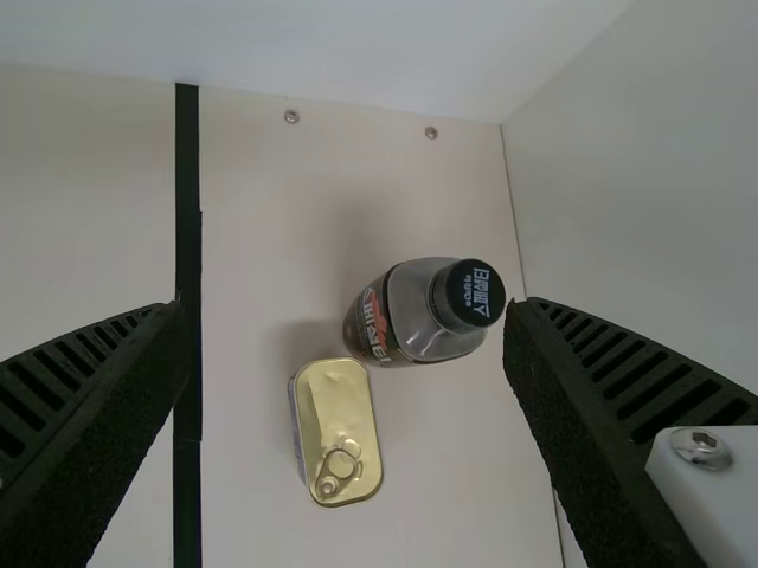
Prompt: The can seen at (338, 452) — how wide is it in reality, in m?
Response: Approximately 0.056 metres

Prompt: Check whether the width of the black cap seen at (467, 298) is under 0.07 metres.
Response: Yes

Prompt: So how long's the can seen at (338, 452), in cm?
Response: Approximately 9.9 centimetres

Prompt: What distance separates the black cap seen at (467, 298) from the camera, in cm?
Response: Approximately 24.8 centimetres

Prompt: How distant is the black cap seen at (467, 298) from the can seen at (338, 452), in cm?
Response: Approximately 15.2 centimetres

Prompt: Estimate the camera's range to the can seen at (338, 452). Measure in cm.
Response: Approximately 32.2 centimetres

